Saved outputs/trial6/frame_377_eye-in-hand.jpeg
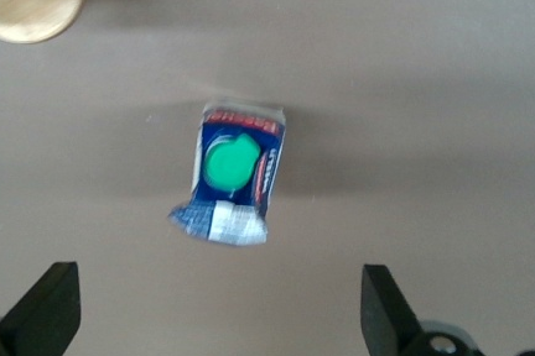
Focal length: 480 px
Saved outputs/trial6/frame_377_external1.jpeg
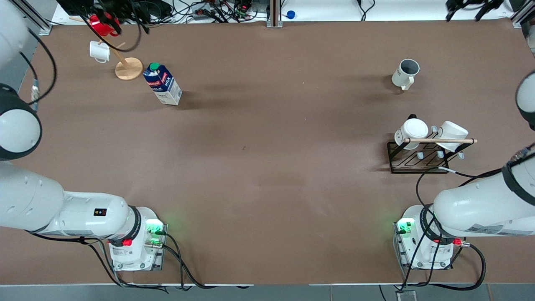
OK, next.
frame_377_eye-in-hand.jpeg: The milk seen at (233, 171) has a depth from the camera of 31.4 centimetres.
